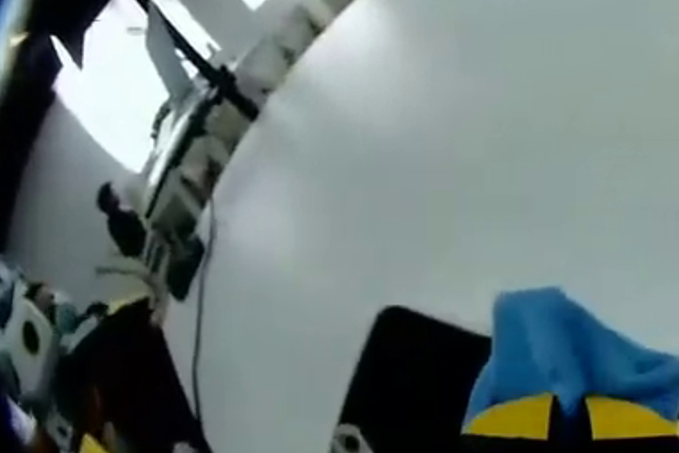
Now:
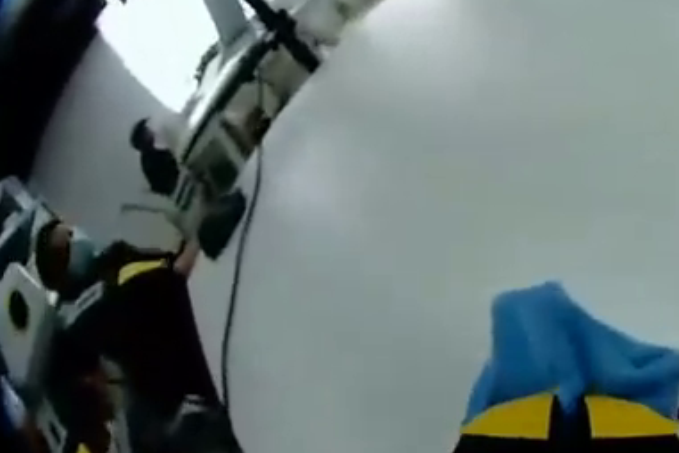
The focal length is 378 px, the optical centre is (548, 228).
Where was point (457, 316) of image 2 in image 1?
[344, 299]
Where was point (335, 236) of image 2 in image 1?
[269, 257]
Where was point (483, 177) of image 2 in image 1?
[364, 192]
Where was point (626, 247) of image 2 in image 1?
[451, 226]
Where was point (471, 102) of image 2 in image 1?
[361, 134]
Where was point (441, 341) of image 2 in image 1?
[335, 320]
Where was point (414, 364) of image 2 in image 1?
[319, 341]
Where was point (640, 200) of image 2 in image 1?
[464, 189]
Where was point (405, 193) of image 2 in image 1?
[314, 214]
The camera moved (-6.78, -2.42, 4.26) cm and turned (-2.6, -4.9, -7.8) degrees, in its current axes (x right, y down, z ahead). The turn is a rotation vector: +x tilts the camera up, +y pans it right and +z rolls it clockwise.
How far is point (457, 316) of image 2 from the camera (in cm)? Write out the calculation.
Same point in image 1: (344, 299)
Lens distortion: too large to triangulate
Estimated depth ~ 17.3 cm
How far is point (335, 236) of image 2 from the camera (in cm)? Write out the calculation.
Same point in image 1: (269, 257)
Lens distortion: too large to triangulate
Estimated depth ~ 24.0 cm
